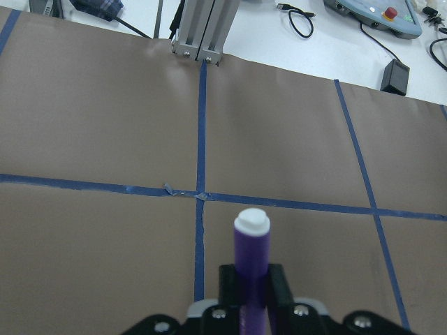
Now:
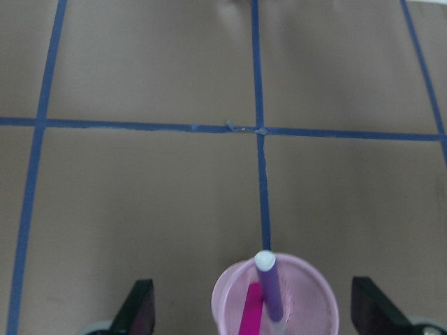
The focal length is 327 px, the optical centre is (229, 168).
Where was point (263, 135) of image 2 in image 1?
[203, 201]
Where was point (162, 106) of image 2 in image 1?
[95, 163]
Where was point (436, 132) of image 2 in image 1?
[368, 205]
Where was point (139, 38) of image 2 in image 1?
[78, 90]
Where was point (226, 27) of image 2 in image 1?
[172, 89]
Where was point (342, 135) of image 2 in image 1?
[282, 205]
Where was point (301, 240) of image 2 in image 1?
hidden
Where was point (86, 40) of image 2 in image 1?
[17, 87]
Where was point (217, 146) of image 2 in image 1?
[152, 211]
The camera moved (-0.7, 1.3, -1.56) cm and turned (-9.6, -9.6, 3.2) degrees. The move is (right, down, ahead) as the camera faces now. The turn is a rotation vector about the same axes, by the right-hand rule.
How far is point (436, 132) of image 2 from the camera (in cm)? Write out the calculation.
Match in image 1: (368, 205)
Lens distortion: small
Without the rotation = (368, 205) rotated by (9.6, 9.6, -3.2) degrees = (438, 141)
Disparity in y = 141 - 132 = 9 px, too small to triangulate
Estimated depth ~ 40.5 cm
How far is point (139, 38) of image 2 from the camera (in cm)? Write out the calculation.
Match in image 1: (78, 90)
Lens distortion: small
Without the rotation = (78, 90) rotated by (9.6, 9.6, -3.2) degrees = (129, 43)
Disparity in x = 129 - 139 = -10 px
Pixels from centre = 129 - 229 = -100 px
Depth = (focal length * move right - pixels from centre * move ahead) / disparity = (327 * (-0.7) - (-100) * (-1.56)) / (-10) = (-228.9 - 156) / (-10) = -384.9 / (-10) = 38.5 cm
